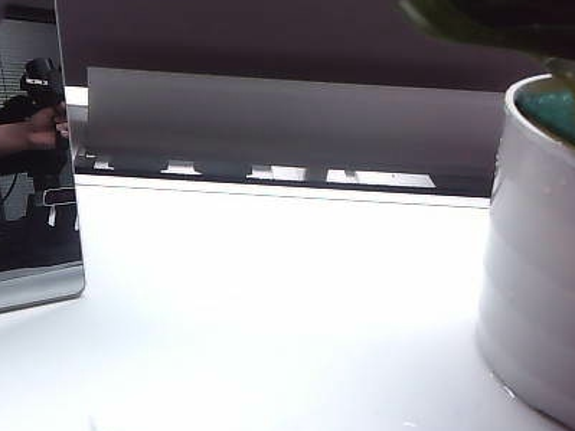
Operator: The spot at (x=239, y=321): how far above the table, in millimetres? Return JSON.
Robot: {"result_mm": 0}
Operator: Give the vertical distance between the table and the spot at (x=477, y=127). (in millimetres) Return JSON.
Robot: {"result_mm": 31}
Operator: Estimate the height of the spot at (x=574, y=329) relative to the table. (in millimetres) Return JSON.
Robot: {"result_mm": 60}
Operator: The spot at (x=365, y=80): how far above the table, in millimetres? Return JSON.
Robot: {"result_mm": 58}
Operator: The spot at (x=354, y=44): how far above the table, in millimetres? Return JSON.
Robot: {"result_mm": 88}
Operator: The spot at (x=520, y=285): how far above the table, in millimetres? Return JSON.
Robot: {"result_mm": 65}
